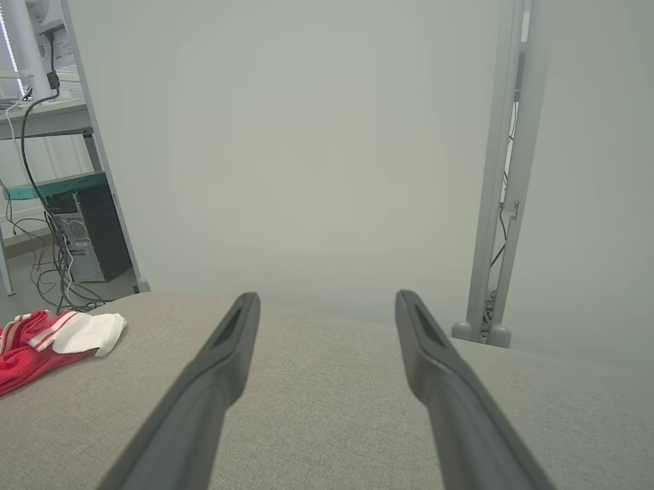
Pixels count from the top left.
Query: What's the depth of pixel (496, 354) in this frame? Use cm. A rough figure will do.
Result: Around 42 centimetres
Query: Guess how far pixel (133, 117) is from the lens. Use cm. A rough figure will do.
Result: Around 86 centimetres
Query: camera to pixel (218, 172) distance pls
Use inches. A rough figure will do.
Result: Around 33 inches
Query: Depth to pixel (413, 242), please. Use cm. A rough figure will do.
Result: Around 71 centimetres
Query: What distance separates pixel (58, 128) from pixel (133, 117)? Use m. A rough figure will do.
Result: Around 0.45 metres
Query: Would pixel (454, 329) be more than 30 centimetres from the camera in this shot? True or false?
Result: True
